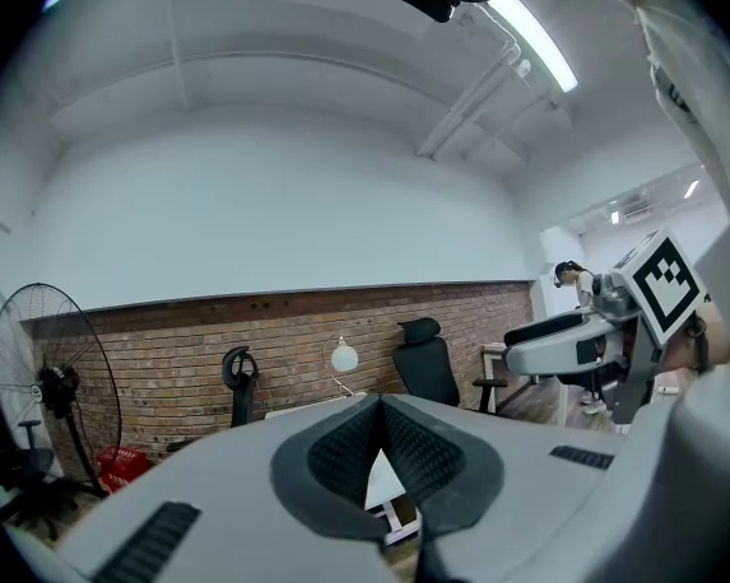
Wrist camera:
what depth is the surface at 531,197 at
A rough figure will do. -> 2056 mm
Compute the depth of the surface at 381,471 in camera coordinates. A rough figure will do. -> 416 mm
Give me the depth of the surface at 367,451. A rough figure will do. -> 84 mm
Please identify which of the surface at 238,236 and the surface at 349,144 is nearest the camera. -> the surface at 238,236
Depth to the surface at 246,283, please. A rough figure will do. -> 941 mm
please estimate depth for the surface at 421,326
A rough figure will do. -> 1220 mm
